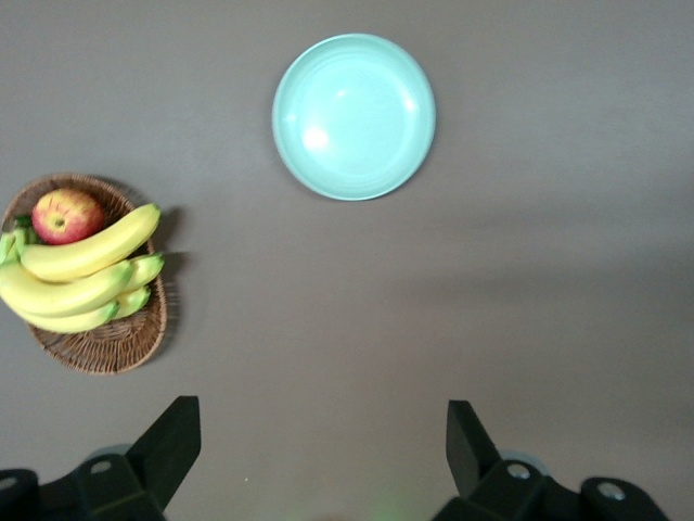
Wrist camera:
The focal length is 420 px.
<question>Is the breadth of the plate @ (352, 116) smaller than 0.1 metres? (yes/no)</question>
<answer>No.</answer>
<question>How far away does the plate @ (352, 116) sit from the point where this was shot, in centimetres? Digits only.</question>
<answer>53.8</answer>
